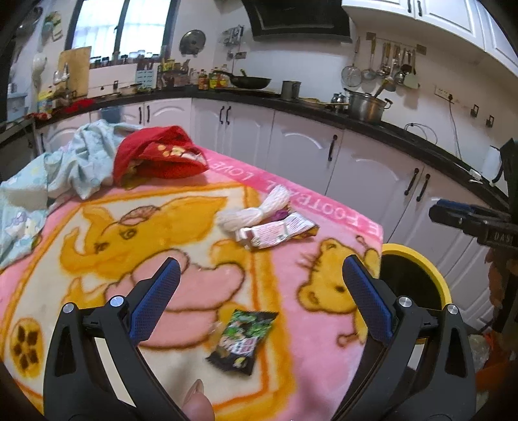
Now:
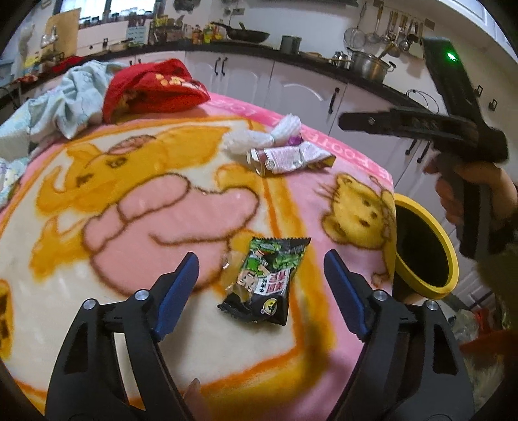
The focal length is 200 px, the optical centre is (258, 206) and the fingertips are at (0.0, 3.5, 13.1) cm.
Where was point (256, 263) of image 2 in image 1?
[234, 330]
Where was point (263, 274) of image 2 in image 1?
[239, 339]
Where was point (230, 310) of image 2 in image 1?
[214, 362]
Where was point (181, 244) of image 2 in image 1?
[180, 312]
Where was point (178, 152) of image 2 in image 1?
[180, 227]
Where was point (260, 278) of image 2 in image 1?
[237, 341]
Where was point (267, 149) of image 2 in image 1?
[254, 226]
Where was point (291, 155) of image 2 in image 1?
[276, 230]
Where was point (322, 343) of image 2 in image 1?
[284, 388]
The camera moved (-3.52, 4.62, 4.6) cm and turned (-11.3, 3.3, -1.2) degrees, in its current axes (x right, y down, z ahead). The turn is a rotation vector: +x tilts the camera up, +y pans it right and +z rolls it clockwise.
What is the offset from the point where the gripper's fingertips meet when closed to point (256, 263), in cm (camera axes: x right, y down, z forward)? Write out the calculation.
Match in image 1: (234, 330)
Lens distortion: too large to triangulate
Depth by eye ≈ 14.2 cm
Right of the camera ≈ -0.1 cm
Down from the camera ≈ 4.2 cm
Offset = (right, down, depth) - fingertips = (-0.1, 4.2, 14.2) - (0.0, 3.5, 13.1) = (-0.1, 0.7, 1.1) cm
Between the fingers? maybe
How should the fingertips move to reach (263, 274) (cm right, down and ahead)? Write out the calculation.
Match in image 1: (239, 339)
Lens distortion: too large to triangulate
Depth by eye ≈ 13.7 cm
Right of the camera ≈ 0.3 cm
Down from the camera ≈ 4.9 cm
Offset = (right, down, depth) - fingertips = (0.3, 4.9, 13.7) - (0.0, 3.5, 13.1) = (0.3, 1.4, 0.6) cm
Between the fingers? maybe
